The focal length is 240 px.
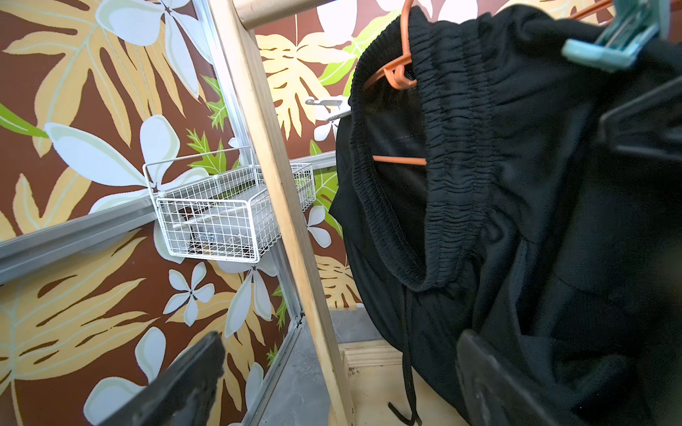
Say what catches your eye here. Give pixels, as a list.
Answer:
- orange hanger (396, 70)

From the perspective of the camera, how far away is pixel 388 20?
1.466ft

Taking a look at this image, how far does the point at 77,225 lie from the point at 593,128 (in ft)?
1.431

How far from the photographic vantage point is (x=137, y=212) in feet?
1.044

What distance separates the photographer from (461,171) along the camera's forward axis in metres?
0.172

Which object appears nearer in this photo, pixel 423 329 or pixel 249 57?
pixel 249 57

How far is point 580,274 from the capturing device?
137 millimetres

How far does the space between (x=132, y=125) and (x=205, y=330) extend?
0.333 m

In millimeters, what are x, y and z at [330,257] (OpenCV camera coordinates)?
(-25, 121, 662)

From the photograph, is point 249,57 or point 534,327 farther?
point 249,57

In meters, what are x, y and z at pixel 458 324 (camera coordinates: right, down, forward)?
(0.137, 0.122, 0.275)

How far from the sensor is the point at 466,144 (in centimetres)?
16.6

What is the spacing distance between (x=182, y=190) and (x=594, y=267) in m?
0.472

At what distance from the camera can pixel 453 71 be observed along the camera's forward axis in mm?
161

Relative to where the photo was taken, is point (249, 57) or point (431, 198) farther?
point (249, 57)

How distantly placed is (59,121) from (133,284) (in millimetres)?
200

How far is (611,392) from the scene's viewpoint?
14.1cm

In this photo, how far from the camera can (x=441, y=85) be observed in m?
0.168
